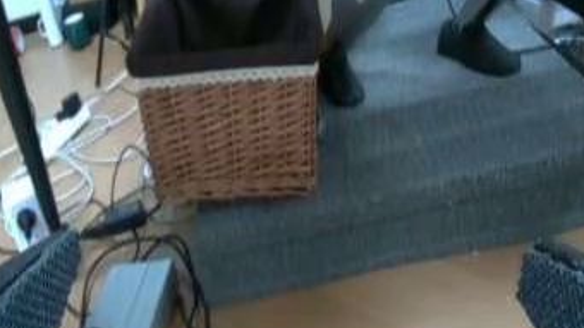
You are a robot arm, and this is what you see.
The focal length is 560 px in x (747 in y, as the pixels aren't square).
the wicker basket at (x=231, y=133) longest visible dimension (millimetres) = 287
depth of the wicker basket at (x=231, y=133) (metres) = 0.955
